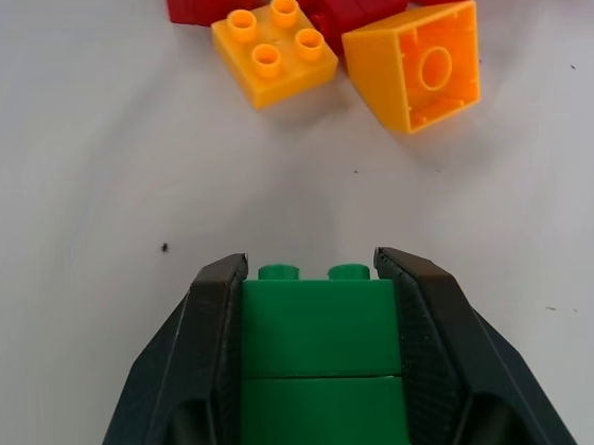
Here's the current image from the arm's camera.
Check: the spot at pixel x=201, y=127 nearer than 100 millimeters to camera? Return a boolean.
false

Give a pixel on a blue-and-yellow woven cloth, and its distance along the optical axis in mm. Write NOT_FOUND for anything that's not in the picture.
NOT_FOUND

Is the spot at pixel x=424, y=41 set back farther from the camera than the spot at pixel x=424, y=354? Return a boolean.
true

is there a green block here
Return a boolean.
true

